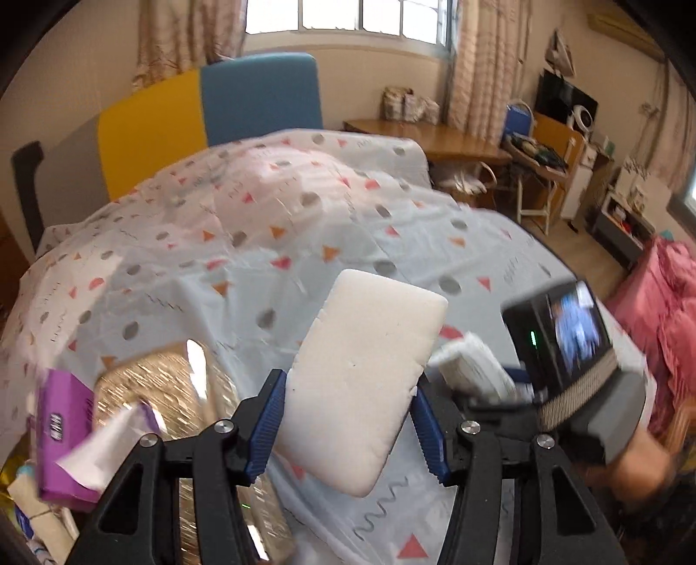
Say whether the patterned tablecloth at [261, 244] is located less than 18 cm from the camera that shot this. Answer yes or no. No.
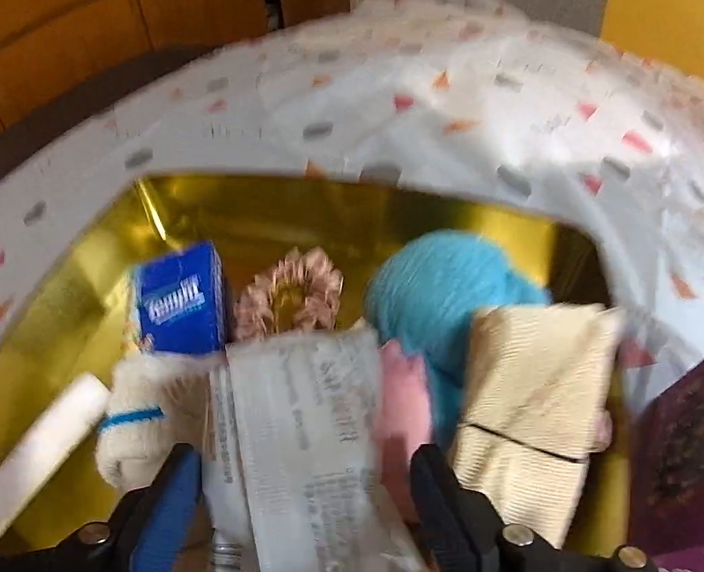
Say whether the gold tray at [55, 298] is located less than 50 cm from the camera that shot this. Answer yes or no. Yes.
